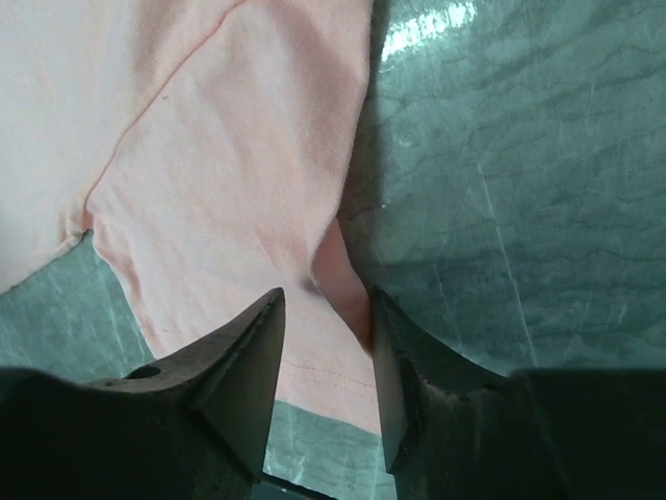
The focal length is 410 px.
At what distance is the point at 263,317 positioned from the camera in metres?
0.113

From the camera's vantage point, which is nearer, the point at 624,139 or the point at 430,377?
the point at 430,377

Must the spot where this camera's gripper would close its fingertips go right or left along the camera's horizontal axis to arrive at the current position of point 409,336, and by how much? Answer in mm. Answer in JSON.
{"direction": "right", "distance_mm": 21}

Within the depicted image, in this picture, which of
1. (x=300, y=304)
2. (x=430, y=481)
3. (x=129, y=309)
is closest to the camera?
(x=430, y=481)

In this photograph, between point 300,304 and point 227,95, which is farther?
point 300,304

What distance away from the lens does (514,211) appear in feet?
0.371

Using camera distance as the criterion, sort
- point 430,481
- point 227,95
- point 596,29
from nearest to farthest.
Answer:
point 430,481, point 596,29, point 227,95

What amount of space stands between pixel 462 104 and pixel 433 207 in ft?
0.102

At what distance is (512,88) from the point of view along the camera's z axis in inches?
3.99

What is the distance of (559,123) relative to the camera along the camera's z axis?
9.9 centimetres

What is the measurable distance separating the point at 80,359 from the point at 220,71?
1.087 ft

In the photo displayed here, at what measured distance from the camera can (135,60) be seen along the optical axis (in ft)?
0.555

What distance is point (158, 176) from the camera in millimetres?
189

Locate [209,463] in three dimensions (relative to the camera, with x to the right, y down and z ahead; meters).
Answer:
(-0.023, 0.037, 0.070)

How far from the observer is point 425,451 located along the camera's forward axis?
5.8 centimetres

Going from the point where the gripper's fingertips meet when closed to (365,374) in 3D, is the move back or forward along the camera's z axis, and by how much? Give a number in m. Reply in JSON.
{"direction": "forward", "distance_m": 0.019}

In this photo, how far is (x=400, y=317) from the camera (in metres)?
0.112

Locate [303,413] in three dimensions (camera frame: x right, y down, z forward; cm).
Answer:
(-1.9, 8.4, 20.8)

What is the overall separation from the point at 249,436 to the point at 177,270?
0.139 meters

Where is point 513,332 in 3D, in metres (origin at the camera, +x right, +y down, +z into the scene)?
(0.054, 0.027, 0.128)

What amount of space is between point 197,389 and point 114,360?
0.306 meters

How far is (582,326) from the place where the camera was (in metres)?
0.116

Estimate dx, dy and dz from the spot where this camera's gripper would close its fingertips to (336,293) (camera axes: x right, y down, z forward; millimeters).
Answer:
(4, -2, 2)

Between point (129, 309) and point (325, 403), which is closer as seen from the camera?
point (325, 403)

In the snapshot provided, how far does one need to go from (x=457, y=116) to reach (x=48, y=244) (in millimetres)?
290

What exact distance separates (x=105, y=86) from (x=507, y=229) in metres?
0.185

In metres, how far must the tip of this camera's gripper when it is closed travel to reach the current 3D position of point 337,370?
0.044
